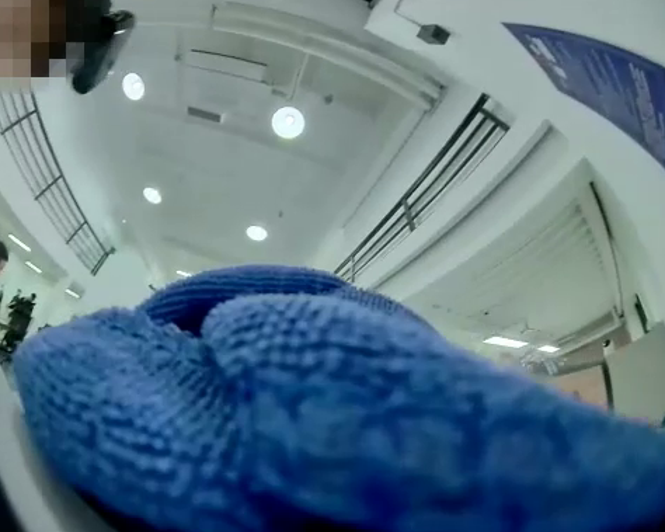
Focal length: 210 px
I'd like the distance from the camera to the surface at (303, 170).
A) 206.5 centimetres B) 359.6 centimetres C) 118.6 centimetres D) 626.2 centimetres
B

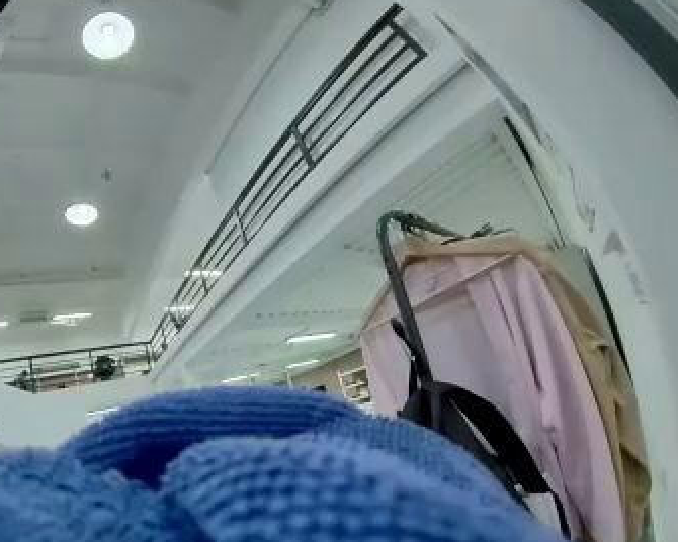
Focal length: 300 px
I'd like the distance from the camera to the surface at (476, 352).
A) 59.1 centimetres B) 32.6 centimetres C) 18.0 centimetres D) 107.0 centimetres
A

